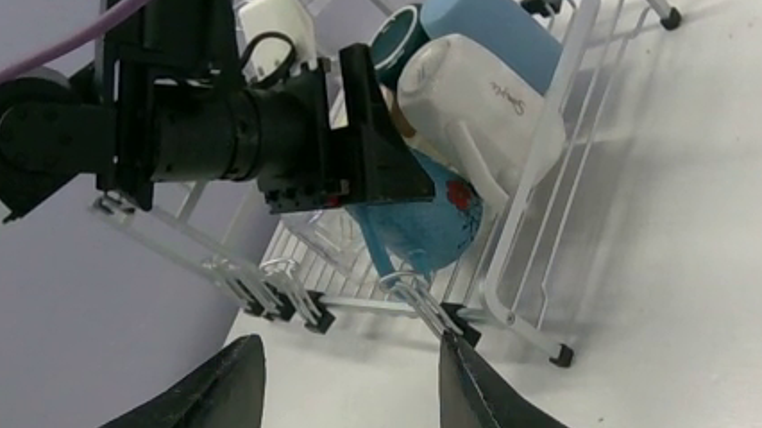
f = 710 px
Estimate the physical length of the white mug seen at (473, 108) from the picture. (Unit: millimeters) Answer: 110
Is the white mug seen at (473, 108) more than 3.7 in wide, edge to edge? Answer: No.
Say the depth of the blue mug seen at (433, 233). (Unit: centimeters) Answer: 52.7
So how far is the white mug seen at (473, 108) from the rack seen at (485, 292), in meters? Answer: 0.129
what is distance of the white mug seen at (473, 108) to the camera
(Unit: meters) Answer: 0.476
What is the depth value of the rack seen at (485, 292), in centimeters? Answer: 43.7
